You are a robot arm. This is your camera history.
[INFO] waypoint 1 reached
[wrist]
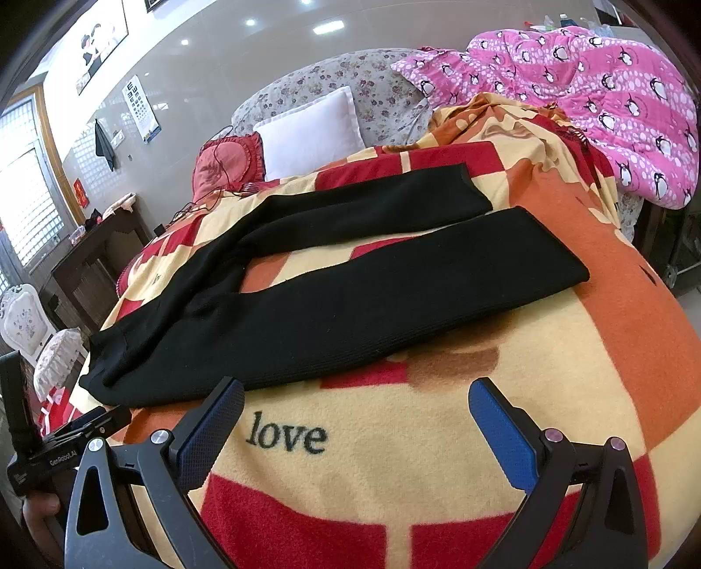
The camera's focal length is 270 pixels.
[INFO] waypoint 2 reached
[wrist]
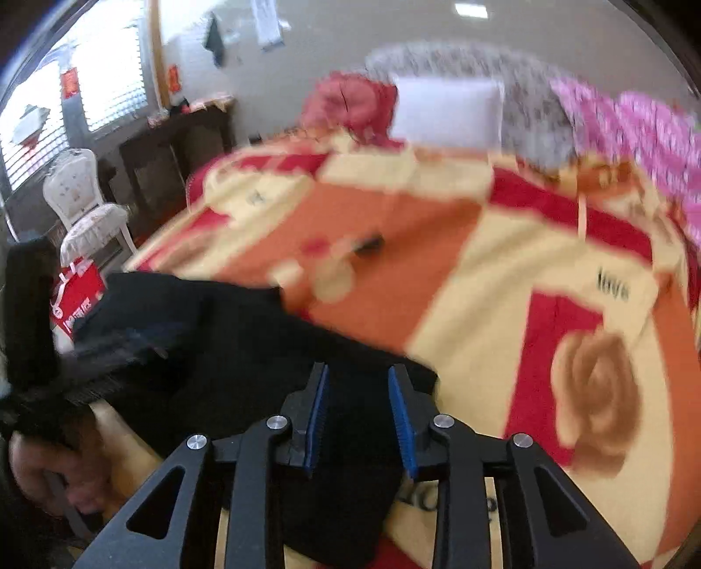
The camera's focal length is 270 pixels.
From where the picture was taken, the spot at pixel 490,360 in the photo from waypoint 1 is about 0.136 m away.
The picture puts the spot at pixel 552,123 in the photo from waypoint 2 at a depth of 0.579 m.
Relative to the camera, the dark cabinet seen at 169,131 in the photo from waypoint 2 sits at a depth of 1.138 m.
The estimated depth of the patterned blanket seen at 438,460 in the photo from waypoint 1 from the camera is 0.108 m.
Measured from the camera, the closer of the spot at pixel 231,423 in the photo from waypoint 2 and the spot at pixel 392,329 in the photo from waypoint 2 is the spot at pixel 231,423 in the photo from waypoint 2.
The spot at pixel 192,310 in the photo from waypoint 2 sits 0.176 m from the camera.
